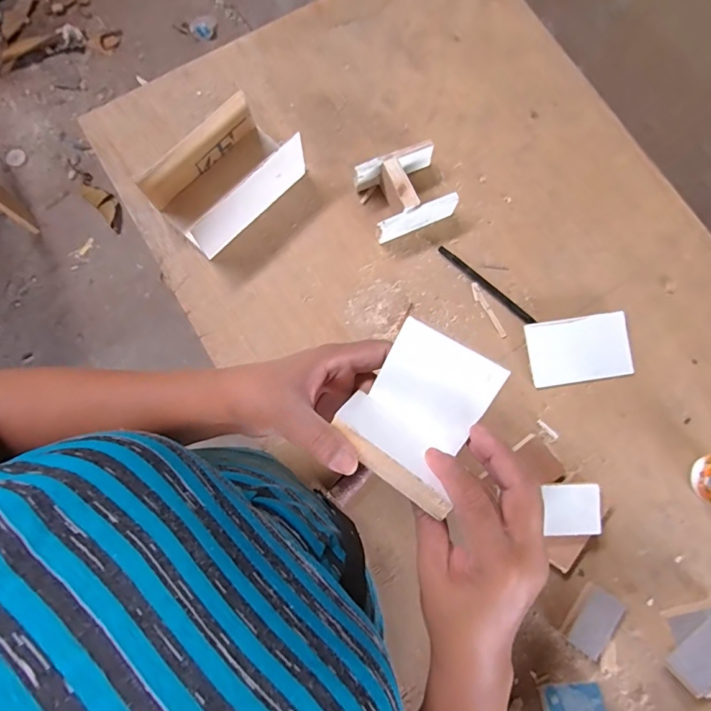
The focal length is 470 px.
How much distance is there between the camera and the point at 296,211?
50.7 cm

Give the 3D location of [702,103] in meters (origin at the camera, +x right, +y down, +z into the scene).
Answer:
(0.452, -0.328, 0.606)

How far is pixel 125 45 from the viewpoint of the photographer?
146.2 centimetres

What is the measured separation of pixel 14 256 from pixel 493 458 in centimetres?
150.3

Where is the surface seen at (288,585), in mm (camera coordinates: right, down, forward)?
(-37, 127, 256)

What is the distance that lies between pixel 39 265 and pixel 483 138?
1.290 metres

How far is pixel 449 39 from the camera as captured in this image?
0.551 metres

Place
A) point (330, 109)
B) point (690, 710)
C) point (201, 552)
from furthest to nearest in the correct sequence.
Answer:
point (330, 109) > point (690, 710) > point (201, 552)

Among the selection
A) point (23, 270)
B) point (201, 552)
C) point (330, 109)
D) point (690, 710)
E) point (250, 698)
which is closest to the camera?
point (250, 698)

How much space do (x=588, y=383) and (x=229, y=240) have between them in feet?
1.315

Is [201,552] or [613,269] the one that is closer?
[201,552]

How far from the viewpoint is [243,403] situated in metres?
0.301

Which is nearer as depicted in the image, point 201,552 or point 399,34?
point 201,552

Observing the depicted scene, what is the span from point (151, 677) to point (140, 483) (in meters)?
0.092

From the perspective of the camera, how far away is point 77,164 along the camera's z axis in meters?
1.364

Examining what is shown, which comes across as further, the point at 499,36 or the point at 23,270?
the point at 23,270

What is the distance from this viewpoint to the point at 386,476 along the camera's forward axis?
28.4 cm

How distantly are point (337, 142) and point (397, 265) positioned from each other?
0.519ft

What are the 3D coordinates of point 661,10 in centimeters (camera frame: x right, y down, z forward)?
(38.8, -43.6, 59.2)

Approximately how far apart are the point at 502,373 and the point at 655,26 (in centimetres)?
62.1

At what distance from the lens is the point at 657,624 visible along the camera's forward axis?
424 mm

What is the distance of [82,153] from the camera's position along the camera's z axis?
4.512 ft

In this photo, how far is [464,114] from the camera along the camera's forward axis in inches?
20.83
